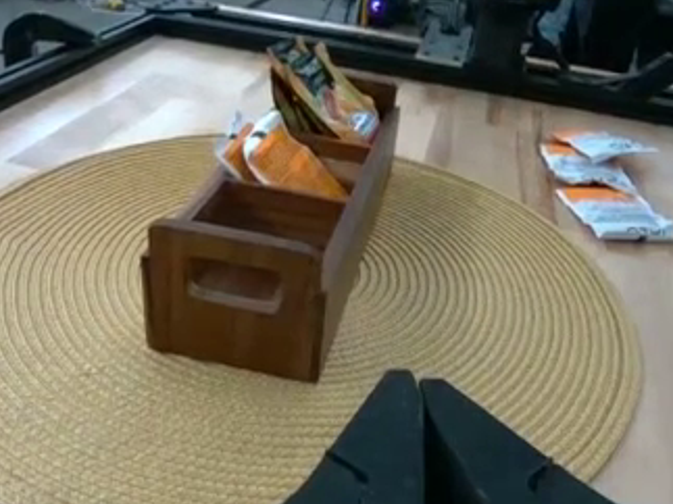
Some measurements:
closer: pixel (449, 442) or pixel (457, 126)	Pixel (449, 442).
depth reading for pixel (42, 269)	34.9 centimeters.
pixel (449, 442) → pixel (276, 17) length	76.0 centimeters.
pixel (101, 330) camera distance	31.3 centimeters.
pixel (499, 409) depth (from camera)	29.1 centimeters.
